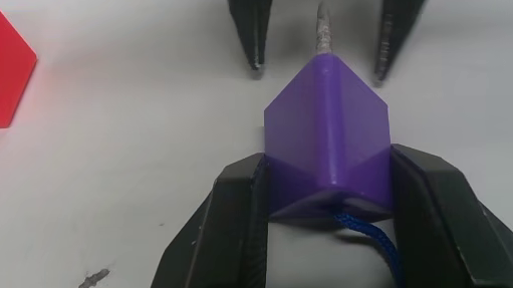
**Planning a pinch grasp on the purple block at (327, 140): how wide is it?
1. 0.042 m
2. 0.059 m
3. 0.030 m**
3. 0.030 m

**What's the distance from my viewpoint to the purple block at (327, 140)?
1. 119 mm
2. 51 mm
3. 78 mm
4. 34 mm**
3. 78 mm

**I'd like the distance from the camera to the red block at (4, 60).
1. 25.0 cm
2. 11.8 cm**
2. 11.8 cm

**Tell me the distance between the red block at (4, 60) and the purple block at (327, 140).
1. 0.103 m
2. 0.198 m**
1. 0.103 m

